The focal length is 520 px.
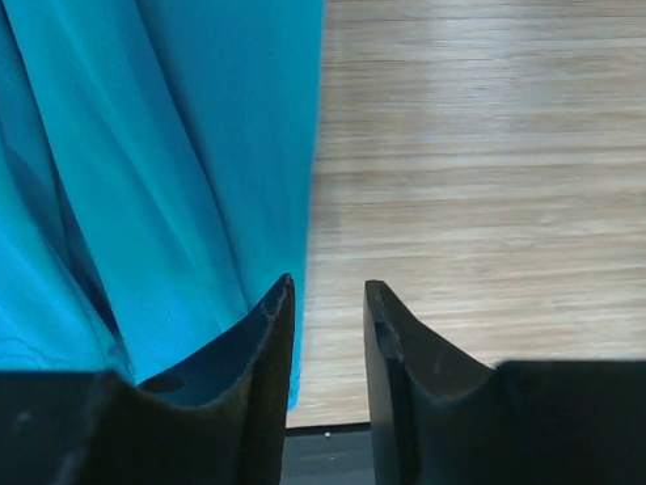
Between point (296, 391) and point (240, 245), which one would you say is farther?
point (296, 391)

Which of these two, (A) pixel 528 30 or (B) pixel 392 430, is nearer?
(B) pixel 392 430

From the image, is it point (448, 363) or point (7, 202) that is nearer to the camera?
point (448, 363)

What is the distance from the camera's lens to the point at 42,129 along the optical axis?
5.63 inches

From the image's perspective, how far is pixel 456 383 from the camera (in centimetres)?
7.6

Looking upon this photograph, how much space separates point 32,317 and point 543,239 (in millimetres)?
176

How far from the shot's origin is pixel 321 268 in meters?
0.180

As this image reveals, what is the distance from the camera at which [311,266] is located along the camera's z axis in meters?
0.179

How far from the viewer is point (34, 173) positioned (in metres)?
0.150

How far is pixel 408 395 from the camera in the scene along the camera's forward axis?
73 millimetres

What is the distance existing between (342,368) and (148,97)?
129mm

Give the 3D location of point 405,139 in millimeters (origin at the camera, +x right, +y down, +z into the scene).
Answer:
(25, -31, 152)

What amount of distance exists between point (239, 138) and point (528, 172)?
91mm

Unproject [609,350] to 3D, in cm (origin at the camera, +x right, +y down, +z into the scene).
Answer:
(12.2, 4.6, 21.4)

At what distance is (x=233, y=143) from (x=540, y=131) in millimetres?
92

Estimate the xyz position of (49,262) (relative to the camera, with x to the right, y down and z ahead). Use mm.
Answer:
(-85, 6, 162)

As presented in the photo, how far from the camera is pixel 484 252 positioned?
0.587ft

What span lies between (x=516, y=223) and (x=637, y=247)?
0.163 feet

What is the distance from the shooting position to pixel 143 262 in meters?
0.165

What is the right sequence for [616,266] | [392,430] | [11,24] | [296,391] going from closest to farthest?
[392,430] < [11,24] < [616,266] < [296,391]

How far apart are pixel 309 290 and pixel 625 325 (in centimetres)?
13.1

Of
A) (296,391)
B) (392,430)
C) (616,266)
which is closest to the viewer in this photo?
(392,430)

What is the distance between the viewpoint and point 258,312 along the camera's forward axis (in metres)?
0.117
